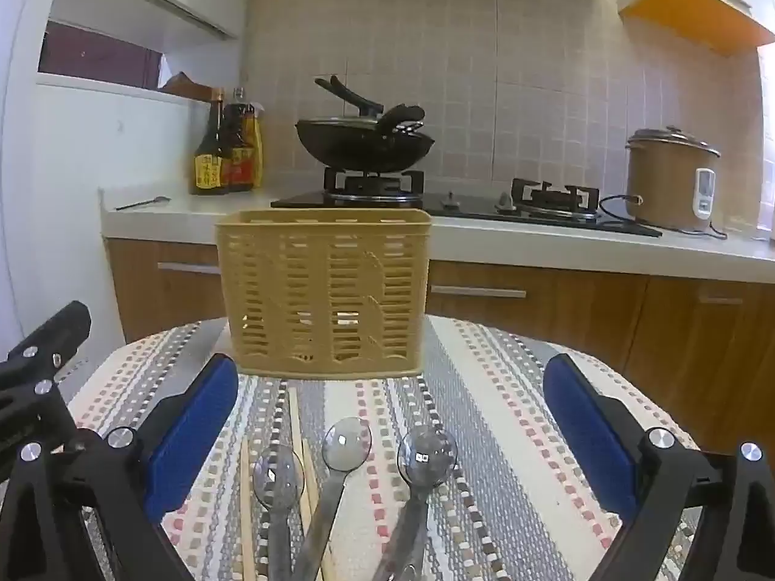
will need to grip the basket, how wide is it
Tell me briefly. About 7.0 in.
Say which is more distant from the camera: the chopstick near (x=309, y=505) or the basket. Answer in a sentence. The basket, it's more distant.
How much distance lies between the chopstick near (x=309, y=505) and the basket near (x=323, y=288), point to point? Tell me briefly. Roughly 6.7 in.
